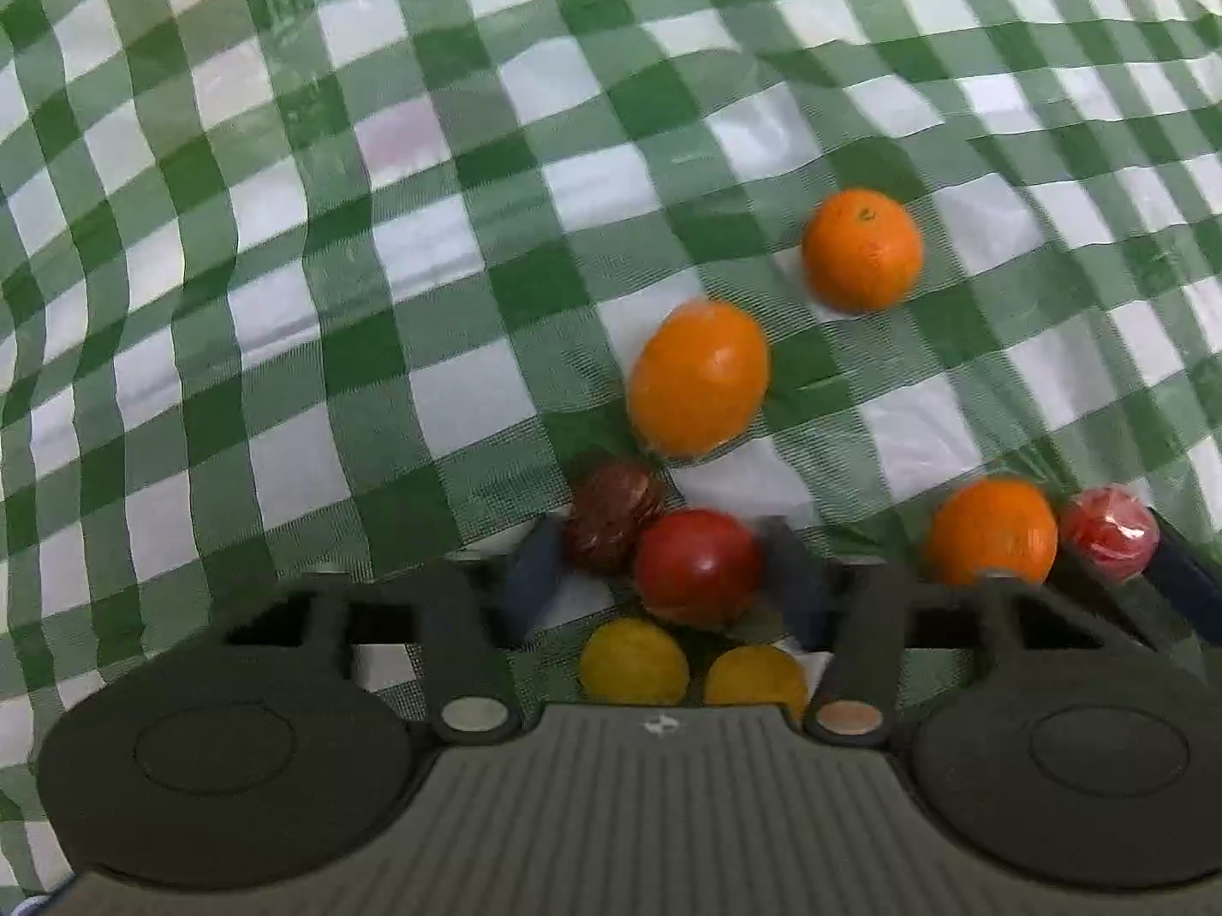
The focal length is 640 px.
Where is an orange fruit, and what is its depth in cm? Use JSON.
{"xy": [696, 384], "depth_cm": 15.3}
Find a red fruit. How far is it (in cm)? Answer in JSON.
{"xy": [696, 570], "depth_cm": 13.9}
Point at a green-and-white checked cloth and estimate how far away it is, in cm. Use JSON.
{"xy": [383, 114], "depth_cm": 21.2}
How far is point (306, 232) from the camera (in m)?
0.200
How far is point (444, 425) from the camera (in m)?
0.172
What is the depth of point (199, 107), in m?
0.188
